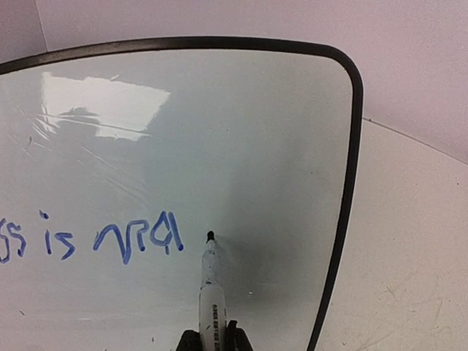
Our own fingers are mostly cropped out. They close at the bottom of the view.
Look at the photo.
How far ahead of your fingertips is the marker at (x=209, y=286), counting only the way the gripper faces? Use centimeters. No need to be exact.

2 cm

